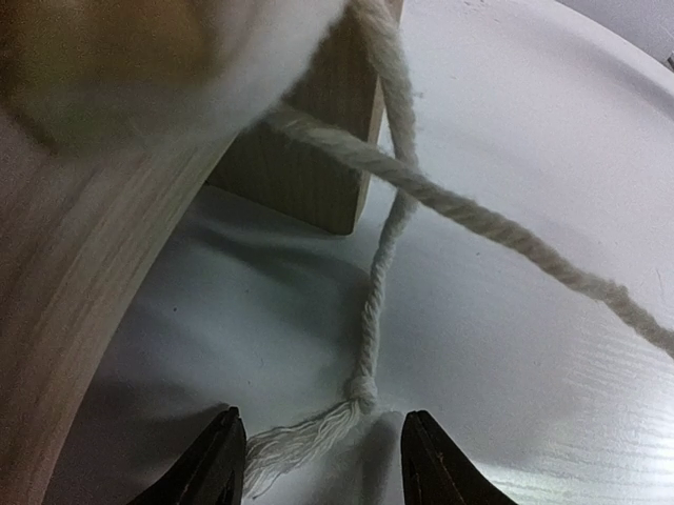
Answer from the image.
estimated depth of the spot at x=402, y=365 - 11.0 cm
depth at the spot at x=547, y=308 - 12.1 cm
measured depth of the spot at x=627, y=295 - 12.4 cm
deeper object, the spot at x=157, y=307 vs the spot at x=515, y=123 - the spot at x=515, y=123
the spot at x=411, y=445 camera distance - 8.5 cm
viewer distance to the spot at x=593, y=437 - 9.6 cm
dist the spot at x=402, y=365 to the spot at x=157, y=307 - 8.6 cm
